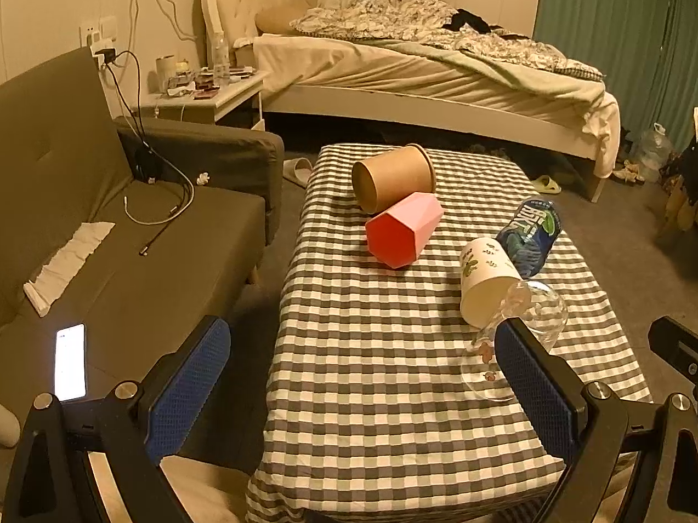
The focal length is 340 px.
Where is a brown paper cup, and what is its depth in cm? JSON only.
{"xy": [384, 178], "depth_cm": 41.7}
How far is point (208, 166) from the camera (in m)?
0.852
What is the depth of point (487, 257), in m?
0.321
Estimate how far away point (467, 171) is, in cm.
58.8
